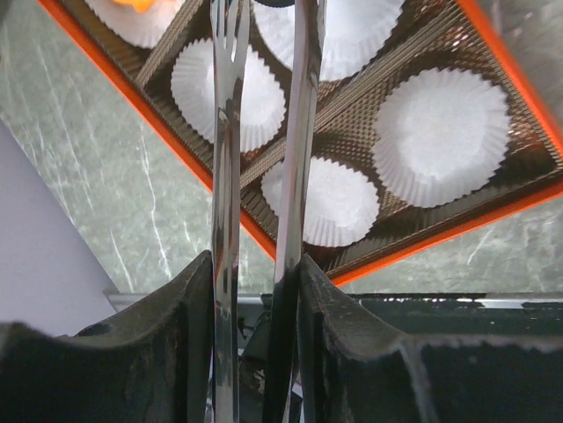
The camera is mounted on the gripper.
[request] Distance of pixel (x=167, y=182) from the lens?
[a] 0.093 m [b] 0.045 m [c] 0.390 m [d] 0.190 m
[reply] [c]
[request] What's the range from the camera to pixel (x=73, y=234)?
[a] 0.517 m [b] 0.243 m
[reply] [a]
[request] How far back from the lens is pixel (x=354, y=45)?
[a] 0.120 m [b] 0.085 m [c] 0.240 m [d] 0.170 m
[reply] [c]
